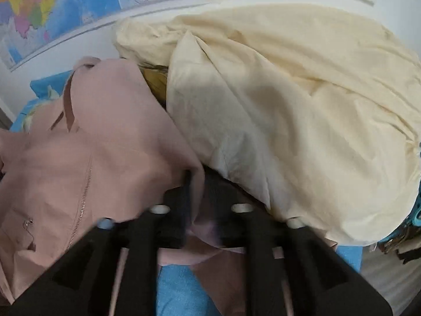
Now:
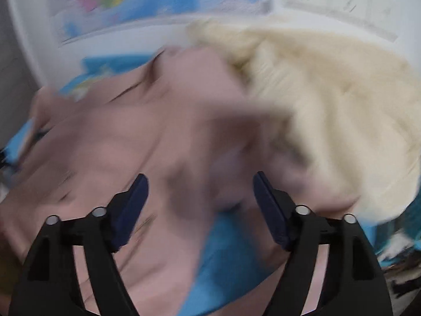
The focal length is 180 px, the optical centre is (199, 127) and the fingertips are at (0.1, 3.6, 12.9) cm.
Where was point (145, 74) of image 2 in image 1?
[64, 101]
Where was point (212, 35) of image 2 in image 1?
[125, 39]
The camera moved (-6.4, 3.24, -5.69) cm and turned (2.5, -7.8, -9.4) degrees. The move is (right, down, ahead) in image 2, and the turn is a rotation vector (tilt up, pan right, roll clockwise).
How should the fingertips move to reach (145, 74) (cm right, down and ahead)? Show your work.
Same point in image 1: (64, 101)
Lens distortion: too large to triangulate
Depth by eye ≈ 30.8 cm
Right of the camera ≈ -9.9 cm
Down from the camera ≈ -9.6 cm
From the fingertips = (right, down, depth) - fingertips = (-9.9, -9.6, 30.8) - (0.1, 3.6, 12.9) = (-10.0, -13.2, 17.9) cm
Between the fingers? no
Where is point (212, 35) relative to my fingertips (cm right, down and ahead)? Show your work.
Same point in image 1: (125, 39)
Lens distortion: too large to triangulate
Depth by eye ≈ 25.6 cm
Right of the camera ≈ 2.1 cm
Down from the camera ≈ -14.4 cm
From the fingertips = (right, down, depth) - fingertips = (2.1, -14.4, 25.6) - (0.1, 3.6, 12.9) = (2.0, -18.0, 12.7) cm
Between the fingers? no
